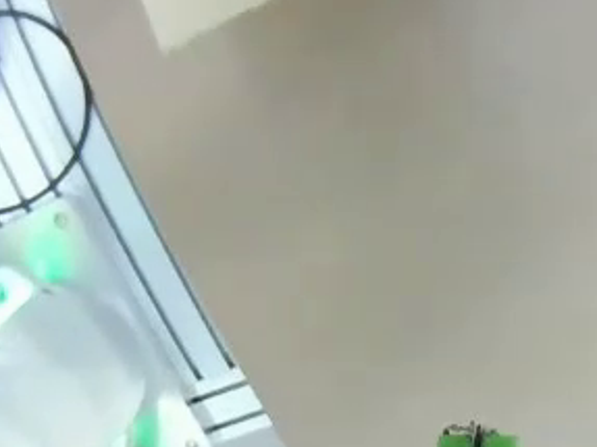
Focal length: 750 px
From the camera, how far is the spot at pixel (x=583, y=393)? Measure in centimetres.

roughly 39.7 centimetres

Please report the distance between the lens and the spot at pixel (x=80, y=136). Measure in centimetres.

roughly 53.5 centimetres

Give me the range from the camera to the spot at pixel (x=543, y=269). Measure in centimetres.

roughly 37.5 centimetres

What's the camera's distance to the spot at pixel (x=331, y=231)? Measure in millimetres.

roughly 382 millimetres

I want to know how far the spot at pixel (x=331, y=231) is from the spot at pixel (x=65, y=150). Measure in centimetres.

roughly 25.3 centimetres

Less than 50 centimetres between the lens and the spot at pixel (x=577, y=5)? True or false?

true

